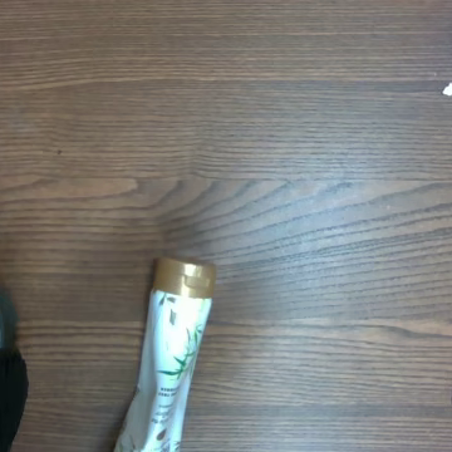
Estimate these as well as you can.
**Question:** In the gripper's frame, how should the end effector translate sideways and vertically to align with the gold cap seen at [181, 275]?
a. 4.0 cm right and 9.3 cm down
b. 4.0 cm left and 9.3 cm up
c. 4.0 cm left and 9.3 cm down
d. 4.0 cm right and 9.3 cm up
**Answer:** c.

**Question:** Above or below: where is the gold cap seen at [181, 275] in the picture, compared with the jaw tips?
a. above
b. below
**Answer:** a.

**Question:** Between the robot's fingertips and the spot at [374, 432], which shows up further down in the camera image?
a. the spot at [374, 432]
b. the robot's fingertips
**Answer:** a.

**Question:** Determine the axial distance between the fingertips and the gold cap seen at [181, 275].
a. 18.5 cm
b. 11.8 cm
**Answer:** a.

